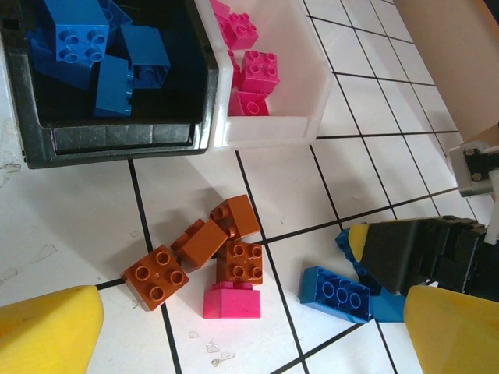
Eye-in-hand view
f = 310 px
Should I advise someone starting from the magenta-pink lego near (243, 103) to search to the left in the image for the blue lego near (328, 292)?
no
If the photo were rotated 180 degrees, which side of the blue lego near (328, 292) would the pink lego near (228, 300) be on, right or left?
right
After a quarter turn clockwise of the image, which of the pink brick near (260, 75) or the blue lego near (328, 292) lies closer to the left edge?
the blue lego
